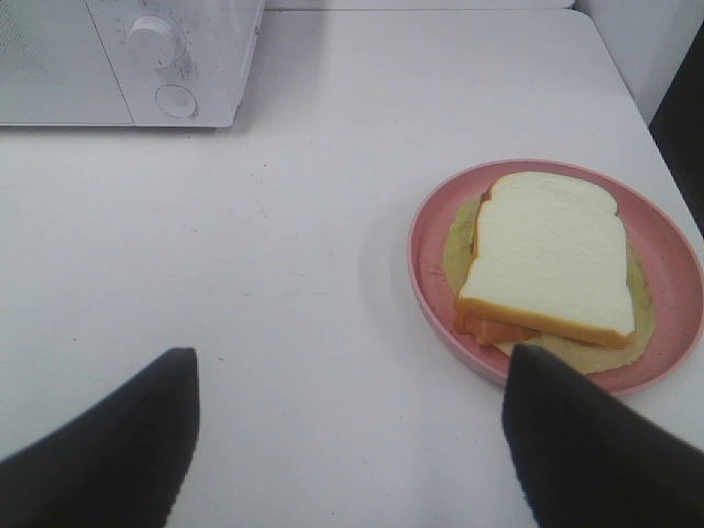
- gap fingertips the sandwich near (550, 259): 28.6 centimetres
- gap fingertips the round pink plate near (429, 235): 32.0 centimetres
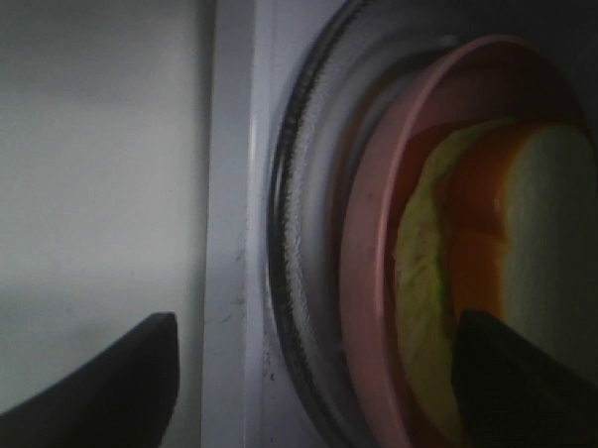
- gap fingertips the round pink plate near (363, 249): 4.7 centimetres
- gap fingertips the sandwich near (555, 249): 12.6 centimetres
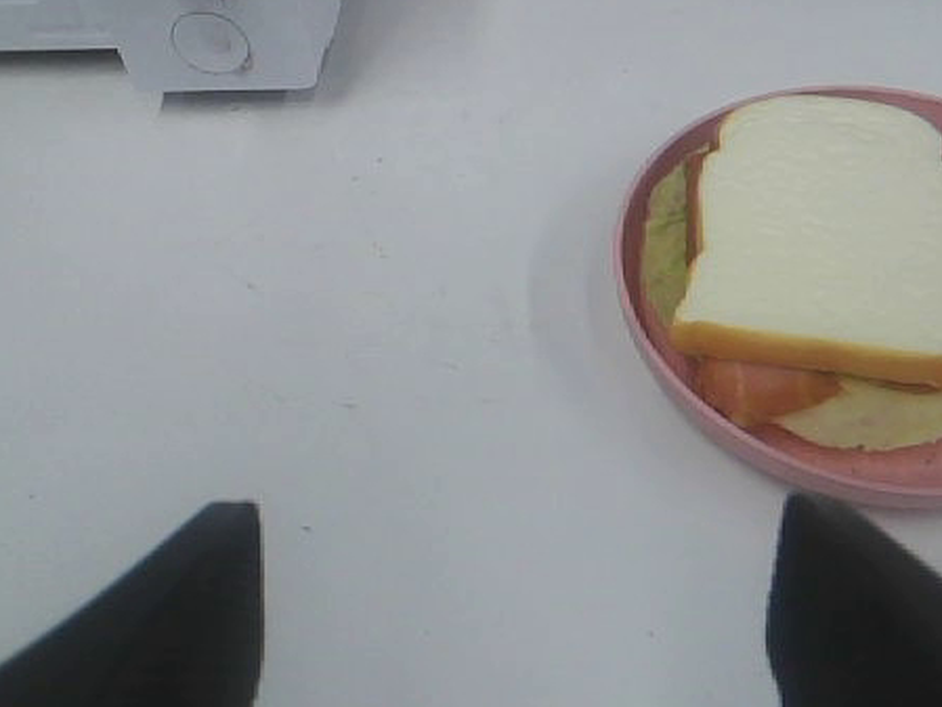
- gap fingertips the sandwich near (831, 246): 30.3 centimetres
